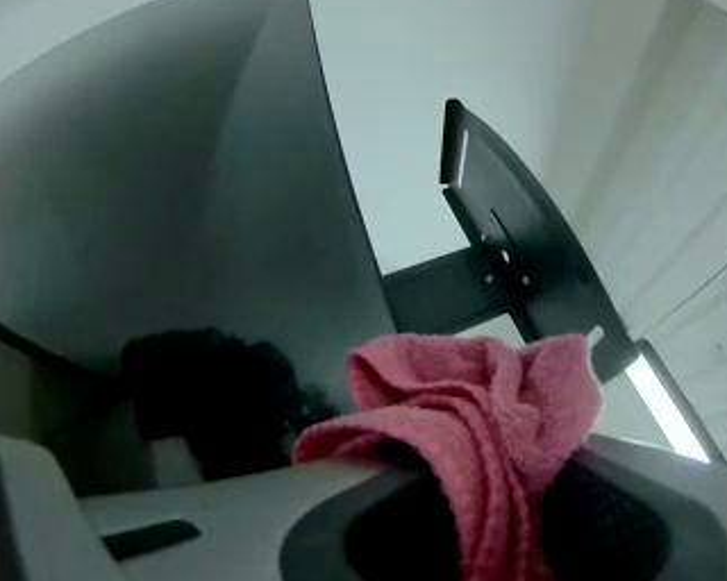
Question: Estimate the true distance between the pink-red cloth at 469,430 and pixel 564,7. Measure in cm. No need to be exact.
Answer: 106 centimetres

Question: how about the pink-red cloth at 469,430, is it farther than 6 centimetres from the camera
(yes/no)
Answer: yes

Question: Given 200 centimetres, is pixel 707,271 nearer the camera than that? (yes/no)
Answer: yes

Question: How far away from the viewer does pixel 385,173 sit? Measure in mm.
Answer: 1094 millimetres

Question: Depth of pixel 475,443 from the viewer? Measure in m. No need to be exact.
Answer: 0.08 metres

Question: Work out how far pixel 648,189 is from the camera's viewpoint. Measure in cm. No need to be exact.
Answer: 106 centimetres

